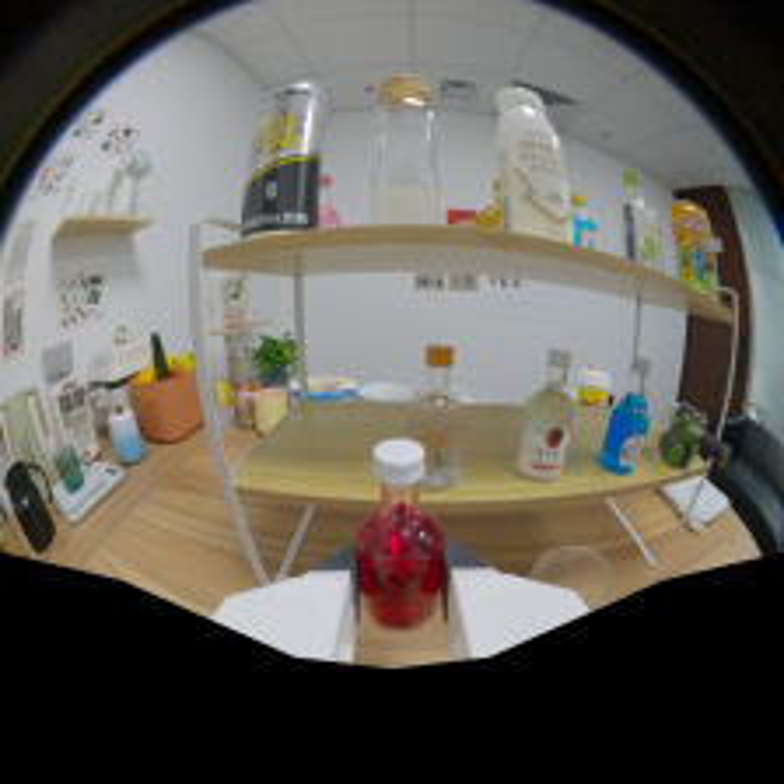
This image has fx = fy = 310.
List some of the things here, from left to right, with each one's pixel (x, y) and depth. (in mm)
orange basket: [166, 411], 534 mm
yellow and white cup: [222, 390], 640 mm
yellow and white cup: [271, 404], 607 mm
clear glass bottle: [435, 418], 191 mm
clear glass bottle: [491, 218], 249 mm
clear glass bottle: [547, 425], 193 mm
clear glass bottle: [586, 232], 232 mm
yellow and white cup: [593, 386], 598 mm
blue bottle: [628, 425], 191 mm

